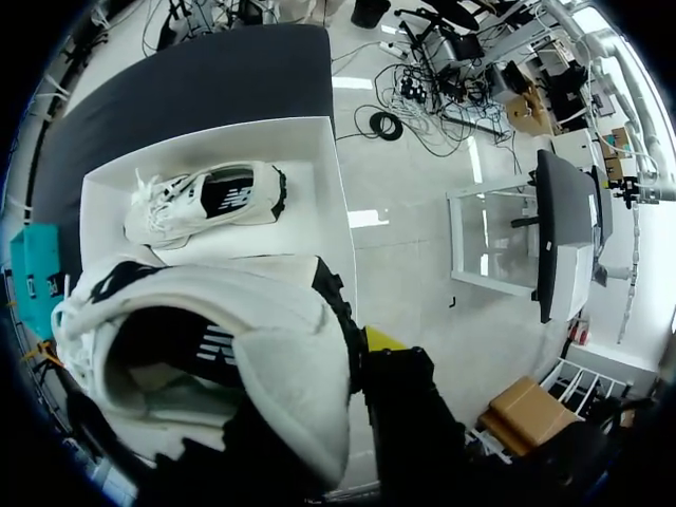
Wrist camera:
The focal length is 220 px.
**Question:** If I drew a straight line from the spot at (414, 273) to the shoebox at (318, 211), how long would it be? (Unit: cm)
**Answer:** 104 centimeters

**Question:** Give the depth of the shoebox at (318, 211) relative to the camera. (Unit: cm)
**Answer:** 34 centimeters

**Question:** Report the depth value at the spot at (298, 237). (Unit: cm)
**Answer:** 34 centimeters

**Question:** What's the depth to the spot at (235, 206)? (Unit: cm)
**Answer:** 28 centimeters

